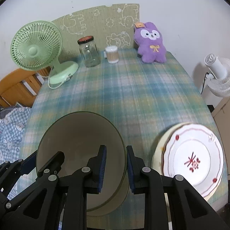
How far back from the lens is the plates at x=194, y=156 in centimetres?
19.6 centimeters

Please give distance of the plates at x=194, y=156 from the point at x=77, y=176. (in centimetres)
25.7 centimeters

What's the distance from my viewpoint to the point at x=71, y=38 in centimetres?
44.1 centimeters

